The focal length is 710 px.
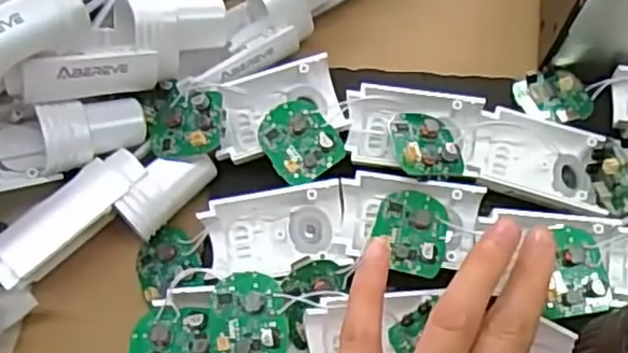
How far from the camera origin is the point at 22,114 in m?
0.296

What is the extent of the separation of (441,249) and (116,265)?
14.1cm

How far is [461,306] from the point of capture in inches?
8.97

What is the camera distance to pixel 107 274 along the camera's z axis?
0.313 meters

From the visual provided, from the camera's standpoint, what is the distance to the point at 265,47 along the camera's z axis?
0.319 metres

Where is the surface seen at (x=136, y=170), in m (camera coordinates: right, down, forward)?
(-0.073, -0.003, 0.293)

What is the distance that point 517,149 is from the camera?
310mm

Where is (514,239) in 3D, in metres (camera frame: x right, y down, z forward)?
(0.069, 0.022, 0.245)

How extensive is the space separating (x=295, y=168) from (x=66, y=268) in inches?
4.32

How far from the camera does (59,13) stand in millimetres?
264

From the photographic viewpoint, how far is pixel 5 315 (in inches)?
11.34

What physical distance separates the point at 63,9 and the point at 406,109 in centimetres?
14.5

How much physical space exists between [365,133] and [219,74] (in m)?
0.070

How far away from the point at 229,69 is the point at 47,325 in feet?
0.439

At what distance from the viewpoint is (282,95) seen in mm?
316

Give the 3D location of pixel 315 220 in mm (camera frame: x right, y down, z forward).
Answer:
(0, 18, 296)

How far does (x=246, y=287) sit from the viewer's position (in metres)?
0.271
